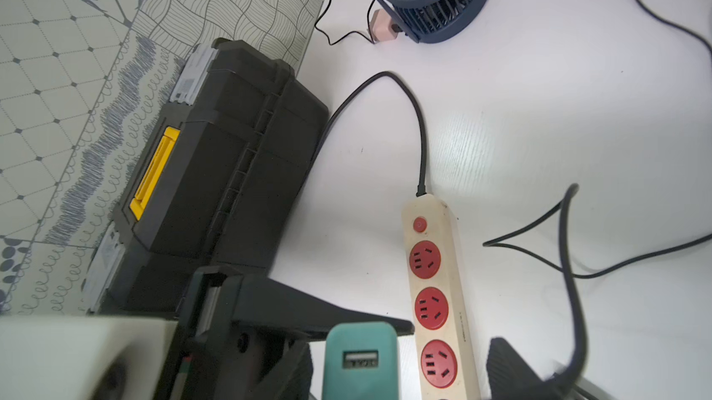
How far are the fingers' ends from the power strip? [meters] Number only.
=> 0.198
